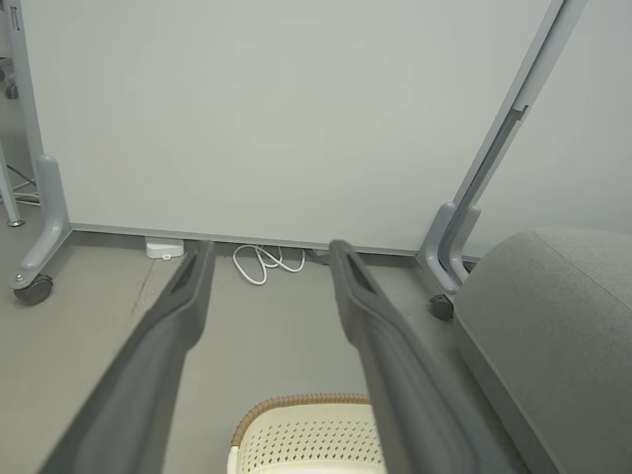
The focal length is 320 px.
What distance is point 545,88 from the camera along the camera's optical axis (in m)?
0.744

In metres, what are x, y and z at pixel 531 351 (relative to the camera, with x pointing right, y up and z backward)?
(0.334, -0.178, -0.531)

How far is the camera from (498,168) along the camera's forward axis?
85.0 cm

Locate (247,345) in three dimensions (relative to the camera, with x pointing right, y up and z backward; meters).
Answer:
(-0.138, -0.221, -0.651)

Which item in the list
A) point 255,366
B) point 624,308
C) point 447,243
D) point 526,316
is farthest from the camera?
point 447,243

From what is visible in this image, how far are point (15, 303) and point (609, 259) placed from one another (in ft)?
3.476

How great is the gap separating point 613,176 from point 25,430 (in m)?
1.420

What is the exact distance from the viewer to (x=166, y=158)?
0.663 metres

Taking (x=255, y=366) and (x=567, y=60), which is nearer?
(x=255, y=366)

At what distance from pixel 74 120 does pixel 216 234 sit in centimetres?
38.8

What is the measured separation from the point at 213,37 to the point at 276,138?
0.226 m

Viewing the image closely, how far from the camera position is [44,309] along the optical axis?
1.925ft

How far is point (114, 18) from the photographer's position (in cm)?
50.2

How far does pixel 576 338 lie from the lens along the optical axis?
0.473 metres

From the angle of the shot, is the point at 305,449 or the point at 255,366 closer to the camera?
the point at 305,449

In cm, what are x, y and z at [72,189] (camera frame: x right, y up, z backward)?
(-54.5, 10.5, -65.8)

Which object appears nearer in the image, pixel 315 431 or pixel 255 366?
pixel 315 431

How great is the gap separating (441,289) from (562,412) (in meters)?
0.420

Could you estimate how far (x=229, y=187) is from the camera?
28.78 inches

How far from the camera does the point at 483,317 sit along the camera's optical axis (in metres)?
0.633

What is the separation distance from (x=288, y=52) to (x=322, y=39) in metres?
0.070

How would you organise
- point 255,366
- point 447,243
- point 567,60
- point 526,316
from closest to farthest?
point 526,316
point 255,366
point 567,60
point 447,243

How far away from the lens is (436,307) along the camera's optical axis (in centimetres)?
86.6
